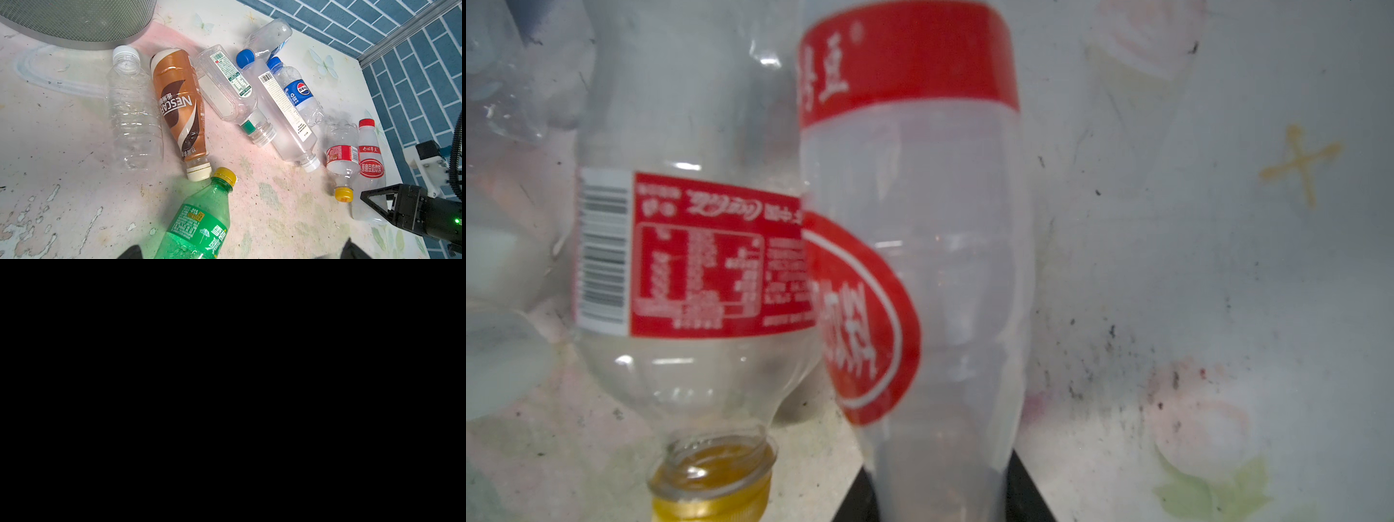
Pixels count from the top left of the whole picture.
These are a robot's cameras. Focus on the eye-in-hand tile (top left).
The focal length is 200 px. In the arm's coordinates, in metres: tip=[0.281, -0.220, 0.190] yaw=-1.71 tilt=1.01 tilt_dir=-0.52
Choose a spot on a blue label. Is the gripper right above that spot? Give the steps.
Blue label: at (300, 96)
Going straight down, the gripper lands at: (167, 246)
Offset right in the picture ≈ 0.209 m
Offset up in the picture ≈ 0.234 m
Picture right, in the arm's axes = (cos(yaw), sin(yaw)) = (cos(-1.71), sin(-1.71)) = (-0.139, -0.990)
Picture up, in the arm's axes = (-sin(yaw), cos(yaw)) = (0.990, -0.139)
Move = offset right × picture right + offset up × picture up = 0.209 × (-0.139, -0.990) + 0.234 × (0.990, -0.139) = (0.203, -0.239) m
New position = tip + move = (0.281, -0.220) + (0.203, -0.239) = (0.484, -0.459) m
Length of the move = √(0.203² + (-0.239)²) = 0.314 m
Lined up (within 0.02 m)? 0.314 ≥ 0.02, so no
